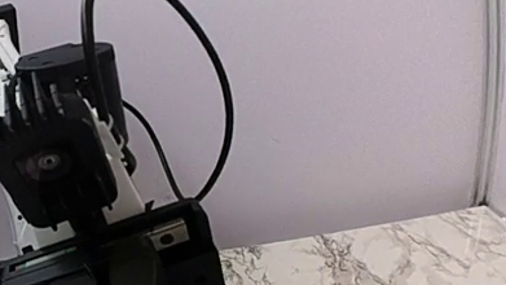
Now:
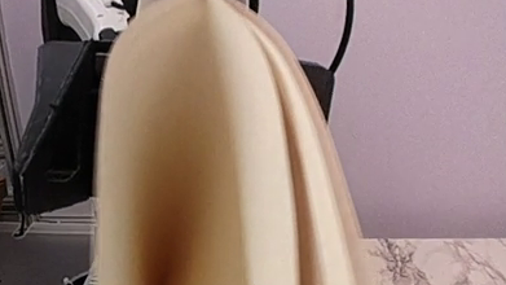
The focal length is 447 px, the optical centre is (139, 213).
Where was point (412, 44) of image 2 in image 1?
[319, 38]
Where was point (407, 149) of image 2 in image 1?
[329, 143]
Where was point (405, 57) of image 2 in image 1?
[314, 52]
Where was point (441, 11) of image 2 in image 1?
[345, 0]
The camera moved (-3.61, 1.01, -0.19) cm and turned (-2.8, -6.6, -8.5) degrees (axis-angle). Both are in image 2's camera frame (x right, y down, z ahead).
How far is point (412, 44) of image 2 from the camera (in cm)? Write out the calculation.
Same point in image 1: (319, 38)
Lens distortion: too large to triangulate
Depth by eye ≈ 57.1 cm
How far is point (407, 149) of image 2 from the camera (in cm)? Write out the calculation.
Same point in image 1: (329, 143)
Lens distortion: too large to triangulate
Depth by eye ≈ 65.0 cm
